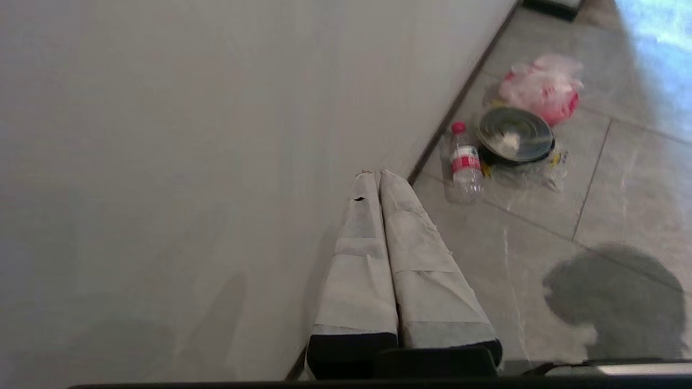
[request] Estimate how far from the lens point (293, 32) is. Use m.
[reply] 0.220
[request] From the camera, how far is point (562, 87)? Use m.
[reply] 0.856
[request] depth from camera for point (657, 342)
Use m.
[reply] 0.654
